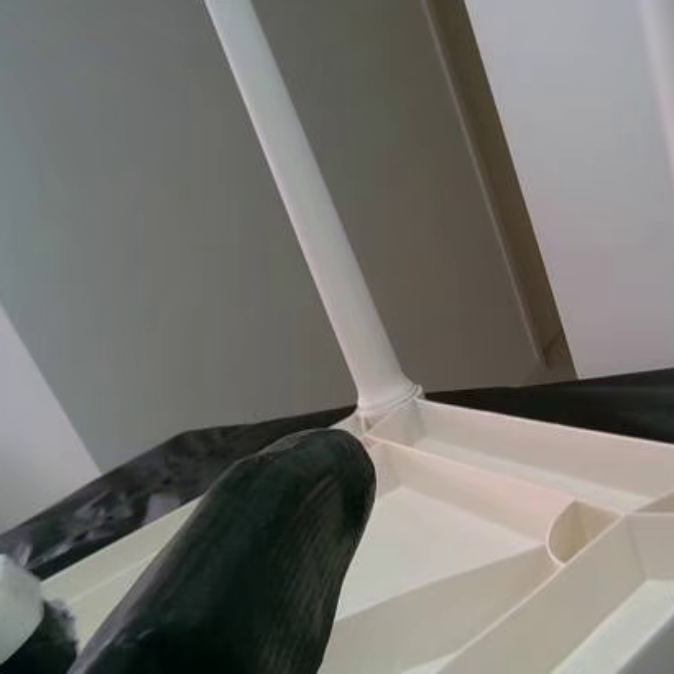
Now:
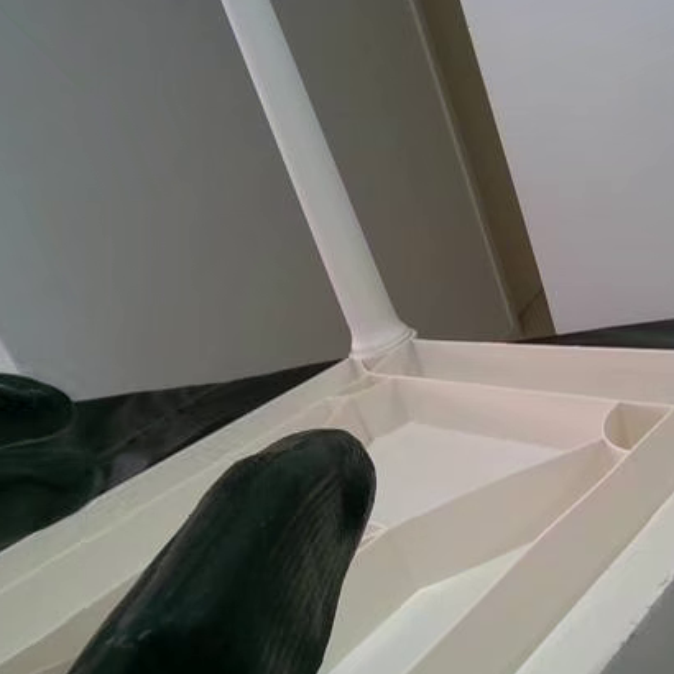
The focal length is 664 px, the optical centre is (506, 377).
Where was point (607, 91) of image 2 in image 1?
[629, 137]
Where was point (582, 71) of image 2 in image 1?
[605, 118]
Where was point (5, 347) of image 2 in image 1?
[36, 373]
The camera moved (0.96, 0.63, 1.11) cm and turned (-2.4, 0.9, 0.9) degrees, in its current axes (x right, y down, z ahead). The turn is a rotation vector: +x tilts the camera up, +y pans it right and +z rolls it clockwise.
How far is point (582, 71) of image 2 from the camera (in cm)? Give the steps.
Match in image 1: (605, 118)
Lens distortion: small
Without the rotation = (605, 118) rotated by (2.4, -0.9, -0.9) degrees = (592, 85)
Parallax in y = 85 − 71 = 14 px
Pixels from centre = 85 − 377 = -292 px
Depth = (focal length × move down − pixels from centre × move ahead) / parallax = (664 × 0.63 − (-292) × 1.11) / 14 = (418.32 − (-324.12)) / 14 = 742.44 / 14 = 53.0 cm
